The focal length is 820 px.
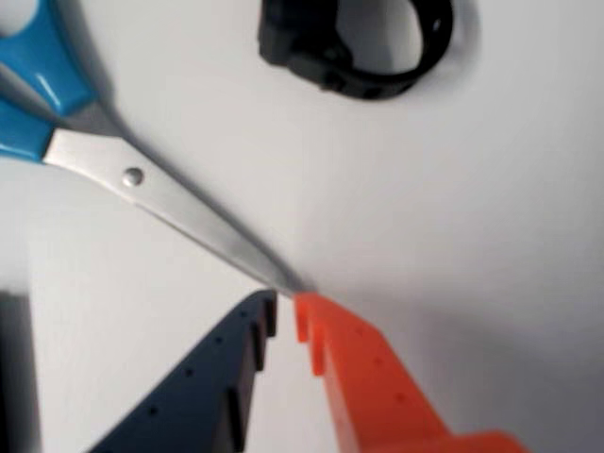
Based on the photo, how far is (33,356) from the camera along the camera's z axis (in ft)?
0.68

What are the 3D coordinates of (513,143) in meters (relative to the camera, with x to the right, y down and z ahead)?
(0.055, -0.019, 0.217)

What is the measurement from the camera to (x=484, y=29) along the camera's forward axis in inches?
8.65

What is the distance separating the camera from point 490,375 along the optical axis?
211 mm

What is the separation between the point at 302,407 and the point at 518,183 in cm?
8.1

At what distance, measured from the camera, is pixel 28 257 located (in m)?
0.21

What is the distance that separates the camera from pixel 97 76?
21.6cm

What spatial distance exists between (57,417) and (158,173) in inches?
2.63

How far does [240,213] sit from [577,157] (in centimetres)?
9.0

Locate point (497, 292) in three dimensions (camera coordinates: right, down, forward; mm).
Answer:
(50, 20, 213)

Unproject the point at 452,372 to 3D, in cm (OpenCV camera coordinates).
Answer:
(3.8, 4.1, 21.1)

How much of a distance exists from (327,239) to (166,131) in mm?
51

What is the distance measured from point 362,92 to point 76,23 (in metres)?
0.08

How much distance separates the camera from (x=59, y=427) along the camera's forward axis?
207mm

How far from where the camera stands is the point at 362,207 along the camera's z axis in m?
0.21

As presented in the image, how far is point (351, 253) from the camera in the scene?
0.21m

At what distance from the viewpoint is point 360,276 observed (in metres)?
0.21
